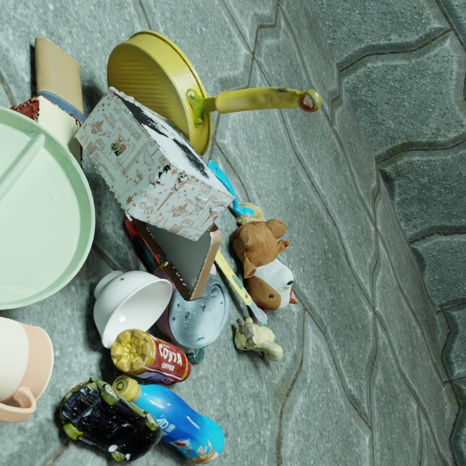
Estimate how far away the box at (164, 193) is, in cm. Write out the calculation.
Edge pixels: (101, 97), (213, 262)
Physical span ≈ 25.6 cm
Span in pixels = sqrt((213 - 101)^2 + (262 - 97)^2) = 199 px
Focal length ≈ 590 px
Distance from the camera = focal length * physical span / span in pixels = 590 * 25.6 / 199 = 75.9 cm
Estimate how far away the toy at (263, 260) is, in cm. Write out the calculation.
Edge pixels: (255, 221), (273, 310)
Physical span ≈ 18.2 cm
Span in pixels = sqrt((273 - 255)^2 + (310 - 221)^2) = 91 px
Distance from the camera = focal length * physical span / span in pixels = 590 * 18.2 / 91 = 118.0 cm
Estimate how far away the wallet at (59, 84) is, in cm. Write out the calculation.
Edge pixels: (36, 37), (81, 123)
Physical span ≈ 13.5 cm
Span in pixels = sqrt((81 - 36)^2 + (123 - 37)^2) = 97 px
Distance from the camera = focal length * physical span / span in pixels = 590 * 13.5 / 97 = 82.1 cm
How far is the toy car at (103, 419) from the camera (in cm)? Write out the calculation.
Edge pixels: (65, 394), (147, 451)
Physical span ≈ 12.1 cm
Span in pixels = sqrt((147 - 65)^2 + (451 - 394)^2) = 100 px
Distance from the camera = focal length * physical span / span in pixels = 590 * 12.1 / 100 = 71.4 cm
